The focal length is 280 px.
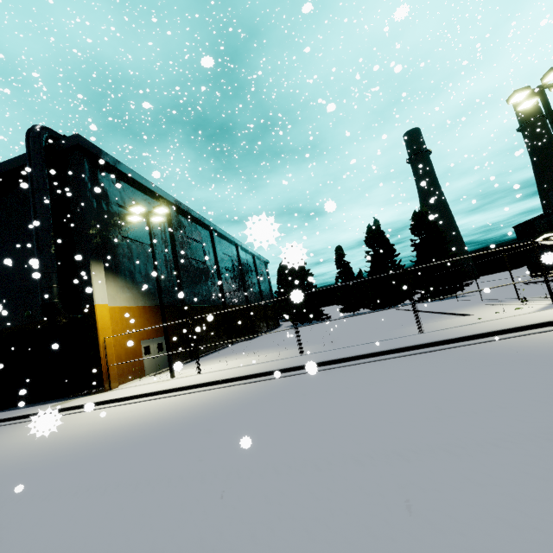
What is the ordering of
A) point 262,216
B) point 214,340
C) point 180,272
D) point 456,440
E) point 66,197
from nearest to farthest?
point 262,216 → point 456,440 → point 66,197 → point 180,272 → point 214,340

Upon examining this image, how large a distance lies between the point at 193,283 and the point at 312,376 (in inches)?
869

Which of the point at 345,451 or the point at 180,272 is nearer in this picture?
the point at 345,451

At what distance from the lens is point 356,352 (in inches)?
451

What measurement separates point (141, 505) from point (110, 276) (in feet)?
56.2

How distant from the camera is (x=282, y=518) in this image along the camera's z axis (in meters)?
3.33

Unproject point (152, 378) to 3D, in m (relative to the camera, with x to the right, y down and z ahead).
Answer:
(-7.55, 6.24, 16.84)

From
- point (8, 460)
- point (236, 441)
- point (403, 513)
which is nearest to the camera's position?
point (403, 513)

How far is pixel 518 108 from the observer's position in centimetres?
1381

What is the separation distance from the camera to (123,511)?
4.16m

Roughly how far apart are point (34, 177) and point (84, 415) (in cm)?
1364

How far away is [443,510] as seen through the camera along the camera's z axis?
115 inches

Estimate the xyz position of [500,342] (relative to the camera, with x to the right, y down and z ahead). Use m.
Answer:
(7.44, 2.19, 9.18)

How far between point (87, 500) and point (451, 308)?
23034mm

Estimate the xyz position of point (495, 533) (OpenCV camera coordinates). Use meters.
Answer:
(2.03, 2.38, 2.56)

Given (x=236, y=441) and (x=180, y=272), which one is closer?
(x=236, y=441)

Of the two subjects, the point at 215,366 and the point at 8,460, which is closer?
the point at 8,460

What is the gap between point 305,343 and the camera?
19.5 metres

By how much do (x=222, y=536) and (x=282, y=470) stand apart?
1329mm

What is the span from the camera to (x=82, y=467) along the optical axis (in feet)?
20.5

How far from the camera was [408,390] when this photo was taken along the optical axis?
21.9 feet

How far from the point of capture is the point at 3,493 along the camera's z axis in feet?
18.8

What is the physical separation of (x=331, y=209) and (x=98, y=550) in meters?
4.93
